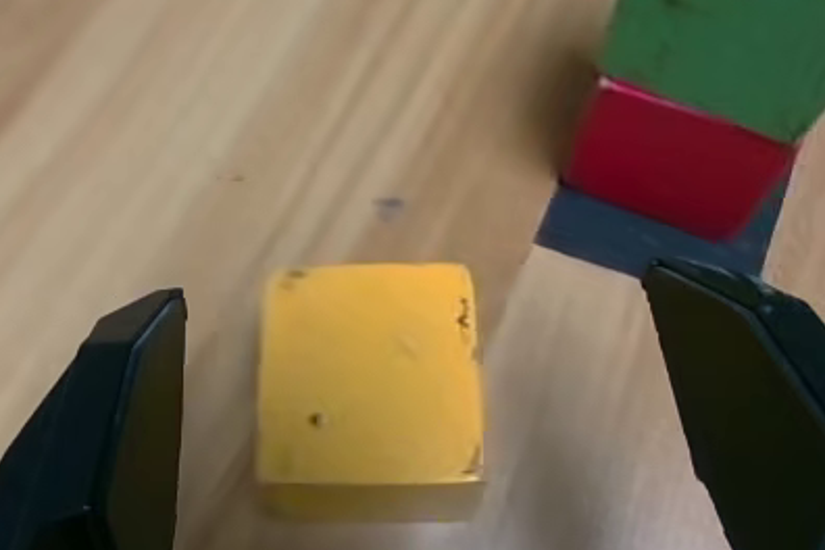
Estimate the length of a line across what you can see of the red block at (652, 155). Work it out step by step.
True size ≈ 4.0 cm
Edges: (578, 128), (763, 197)
Size in pixels = sqrt((763 - 578)^2 + (197 - 128)^2) = 197 px
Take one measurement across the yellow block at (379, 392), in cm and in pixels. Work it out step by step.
True size ≈ 3.8 cm
Edges: (257, 392), (482, 392)
Size in pixels = 482 - 257 = 225 px
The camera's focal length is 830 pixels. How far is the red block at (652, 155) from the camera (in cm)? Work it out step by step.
Depth = focal length * true size / size in pixels = 830 * 4.0 / 197 = 16.9 cm
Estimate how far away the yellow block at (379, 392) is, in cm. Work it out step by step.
Depth = focal length * true size / size in pixels = 830 * 3.8 / 225 = 14.0 cm
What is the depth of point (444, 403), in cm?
13.7
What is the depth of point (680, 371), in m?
0.115
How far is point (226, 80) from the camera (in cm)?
21.3
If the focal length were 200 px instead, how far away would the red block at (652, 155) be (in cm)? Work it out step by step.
Depth = focal length * true size / size in pixels = 200 * 4.0 / 197 = 4.1 cm
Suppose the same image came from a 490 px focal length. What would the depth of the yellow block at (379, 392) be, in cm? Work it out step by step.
Depth = focal length * true size / size in pixels = 490 * 3.8 / 225 = 8.3 cm
